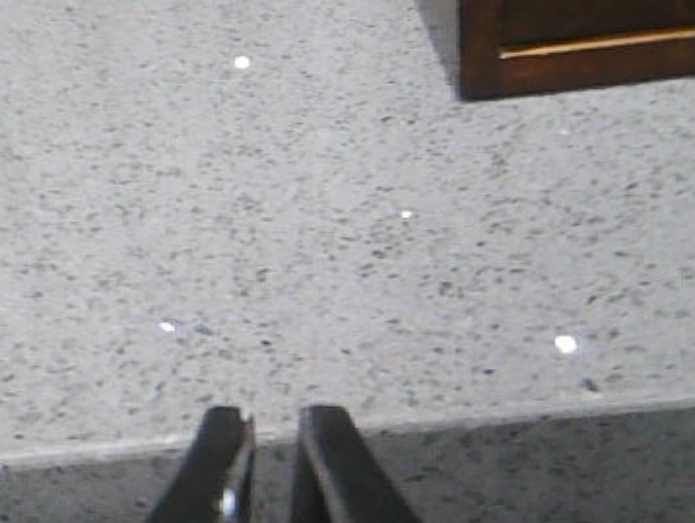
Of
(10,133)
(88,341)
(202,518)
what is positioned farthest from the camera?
(10,133)

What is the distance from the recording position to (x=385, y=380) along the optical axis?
20.3 cm

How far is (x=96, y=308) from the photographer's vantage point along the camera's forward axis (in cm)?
22.5

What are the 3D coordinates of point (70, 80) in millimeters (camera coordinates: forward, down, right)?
(315, -61, -94)

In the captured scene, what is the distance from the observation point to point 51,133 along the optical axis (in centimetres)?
28.9

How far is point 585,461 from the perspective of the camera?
0.198 meters

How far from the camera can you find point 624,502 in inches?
8.06

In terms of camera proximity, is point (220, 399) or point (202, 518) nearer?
point (202, 518)

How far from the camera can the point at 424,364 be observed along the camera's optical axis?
20.5cm

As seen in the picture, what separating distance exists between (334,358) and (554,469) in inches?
1.93

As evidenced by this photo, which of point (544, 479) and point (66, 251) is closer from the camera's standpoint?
point (544, 479)

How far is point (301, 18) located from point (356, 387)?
0.179m

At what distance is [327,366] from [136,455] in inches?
1.72

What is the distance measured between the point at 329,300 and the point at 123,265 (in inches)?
2.16

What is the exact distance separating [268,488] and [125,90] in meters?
0.158

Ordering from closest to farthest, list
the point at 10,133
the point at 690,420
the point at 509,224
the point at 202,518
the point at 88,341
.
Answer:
the point at 202,518
the point at 690,420
the point at 88,341
the point at 509,224
the point at 10,133

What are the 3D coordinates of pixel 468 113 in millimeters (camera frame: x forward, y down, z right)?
(278, -43, 35)

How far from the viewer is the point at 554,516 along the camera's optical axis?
0.676 feet

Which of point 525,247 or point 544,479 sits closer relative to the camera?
point 544,479

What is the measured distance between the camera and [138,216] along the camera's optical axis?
0.827 ft

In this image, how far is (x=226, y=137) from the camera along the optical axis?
10.98 inches

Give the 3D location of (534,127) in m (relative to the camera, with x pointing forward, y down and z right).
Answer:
(0.269, -0.037, 0.052)

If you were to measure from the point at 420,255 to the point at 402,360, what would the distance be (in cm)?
3.4
